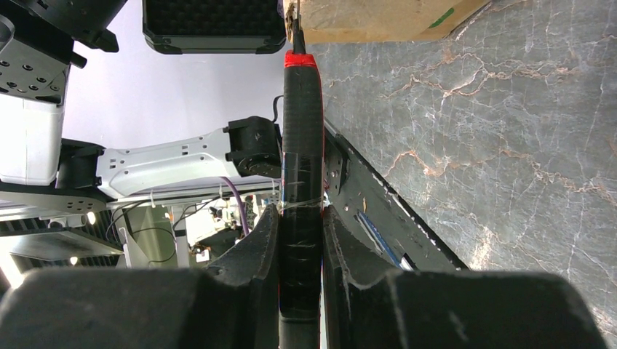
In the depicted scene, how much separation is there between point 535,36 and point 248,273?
191 millimetres

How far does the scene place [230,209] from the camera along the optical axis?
142.9 centimetres

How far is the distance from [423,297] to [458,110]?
22.1 centimetres

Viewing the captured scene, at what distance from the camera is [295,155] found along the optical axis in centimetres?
12.5

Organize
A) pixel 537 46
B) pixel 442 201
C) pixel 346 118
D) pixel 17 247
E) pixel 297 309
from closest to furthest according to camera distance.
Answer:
pixel 297 309, pixel 537 46, pixel 442 201, pixel 346 118, pixel 17 247

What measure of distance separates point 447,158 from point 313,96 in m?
0.157

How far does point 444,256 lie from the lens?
255mm

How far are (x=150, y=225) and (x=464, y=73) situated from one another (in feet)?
2.588

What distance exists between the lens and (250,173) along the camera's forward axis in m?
0.479

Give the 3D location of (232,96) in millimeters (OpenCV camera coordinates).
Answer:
(-179, -190, 755)

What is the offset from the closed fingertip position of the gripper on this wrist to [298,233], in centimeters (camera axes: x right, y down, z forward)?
(-0.2, 0.5, -2.8)

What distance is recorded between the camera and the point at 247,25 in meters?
0.479

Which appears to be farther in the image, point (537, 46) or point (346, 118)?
point (346, 118)

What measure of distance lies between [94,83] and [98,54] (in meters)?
0.064

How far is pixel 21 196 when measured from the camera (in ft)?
1.309

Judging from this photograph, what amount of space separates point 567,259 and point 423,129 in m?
0.139

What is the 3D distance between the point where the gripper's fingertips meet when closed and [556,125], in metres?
0.136

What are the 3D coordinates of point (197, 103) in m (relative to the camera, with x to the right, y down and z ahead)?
(-0.258, -0.170, 0.740)

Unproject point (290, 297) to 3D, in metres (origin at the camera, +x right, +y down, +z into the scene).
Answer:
(-0.006, 0.046, 0.118)

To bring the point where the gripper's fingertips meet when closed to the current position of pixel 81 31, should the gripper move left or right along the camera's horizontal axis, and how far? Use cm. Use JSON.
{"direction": "left", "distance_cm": 17.2}

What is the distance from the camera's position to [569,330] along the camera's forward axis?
30mm

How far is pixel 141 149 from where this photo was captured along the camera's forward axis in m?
0.464

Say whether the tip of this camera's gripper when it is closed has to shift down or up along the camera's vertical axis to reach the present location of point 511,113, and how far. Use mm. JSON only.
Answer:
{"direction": "up", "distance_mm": 54}

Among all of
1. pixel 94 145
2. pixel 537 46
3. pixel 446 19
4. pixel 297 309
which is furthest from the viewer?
pixel 94 145

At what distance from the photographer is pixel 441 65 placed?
23.8 cm

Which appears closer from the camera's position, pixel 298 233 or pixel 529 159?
pixel 298 233

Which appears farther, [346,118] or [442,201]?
[346,118]
